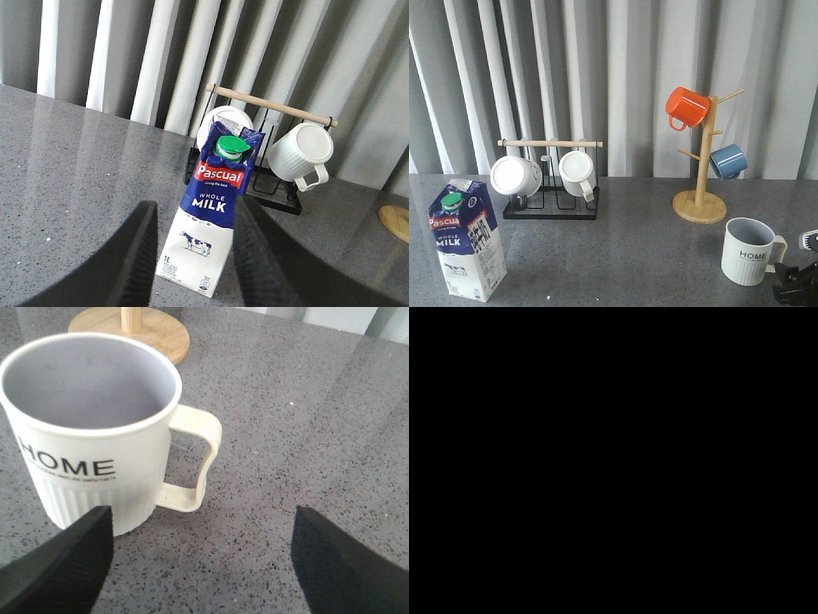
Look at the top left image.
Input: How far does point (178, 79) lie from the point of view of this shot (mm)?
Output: 759mm
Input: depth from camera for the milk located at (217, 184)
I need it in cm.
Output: 35.9cm
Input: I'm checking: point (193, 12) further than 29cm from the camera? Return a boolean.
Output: True
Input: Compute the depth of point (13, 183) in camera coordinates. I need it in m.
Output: 0.499m
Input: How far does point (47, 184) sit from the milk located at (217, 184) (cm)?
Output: 29.6cm
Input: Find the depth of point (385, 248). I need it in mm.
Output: 624mm
